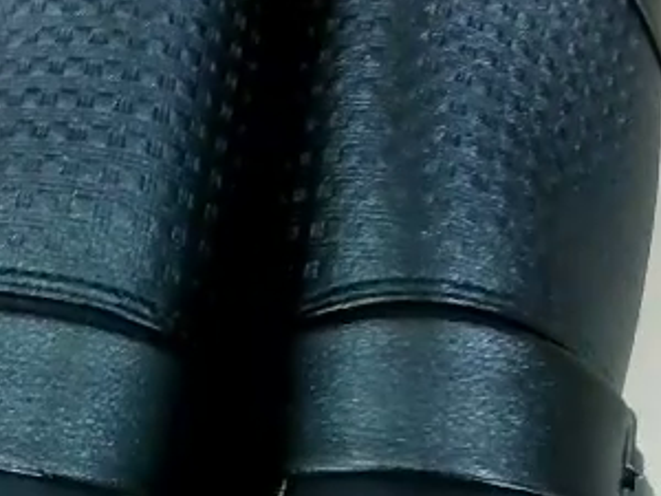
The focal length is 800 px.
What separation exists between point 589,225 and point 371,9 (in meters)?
0.048

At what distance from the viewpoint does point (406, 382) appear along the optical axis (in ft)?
0.333

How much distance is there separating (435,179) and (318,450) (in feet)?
0.139

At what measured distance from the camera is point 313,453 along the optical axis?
0.330ft

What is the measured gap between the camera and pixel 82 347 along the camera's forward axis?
0.328 feet

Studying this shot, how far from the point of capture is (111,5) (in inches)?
4.43

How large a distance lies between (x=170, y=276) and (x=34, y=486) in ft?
0.112

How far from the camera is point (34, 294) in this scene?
101 mm

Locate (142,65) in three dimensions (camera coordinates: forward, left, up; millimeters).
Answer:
(115, 27, 28)

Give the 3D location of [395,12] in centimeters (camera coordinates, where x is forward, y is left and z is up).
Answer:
(12.5, -1.1, 3.8)

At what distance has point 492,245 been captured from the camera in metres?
0.111

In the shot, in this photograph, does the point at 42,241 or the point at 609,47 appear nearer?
the point at 42,241

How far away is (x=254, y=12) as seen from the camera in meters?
0.131

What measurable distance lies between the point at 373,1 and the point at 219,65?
27mm

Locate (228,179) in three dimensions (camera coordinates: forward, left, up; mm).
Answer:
(123, 16, 11)

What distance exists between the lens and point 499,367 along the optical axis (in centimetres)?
10.3

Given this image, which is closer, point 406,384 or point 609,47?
point 406,384

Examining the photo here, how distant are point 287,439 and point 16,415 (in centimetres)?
3.6

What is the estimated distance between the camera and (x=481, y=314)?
106 millimetres
